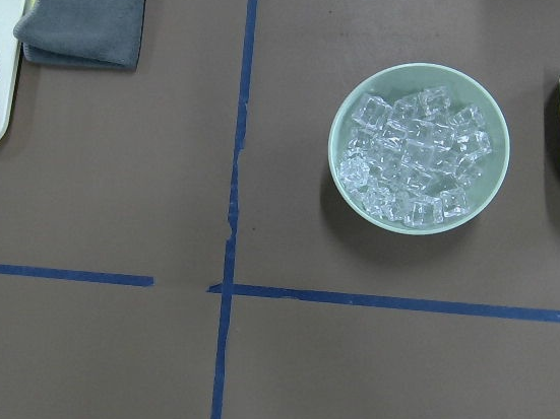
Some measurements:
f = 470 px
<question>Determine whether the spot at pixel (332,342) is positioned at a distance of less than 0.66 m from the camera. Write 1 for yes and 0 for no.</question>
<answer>1</answer>
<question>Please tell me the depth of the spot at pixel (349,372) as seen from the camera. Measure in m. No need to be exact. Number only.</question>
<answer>0.41</answer>
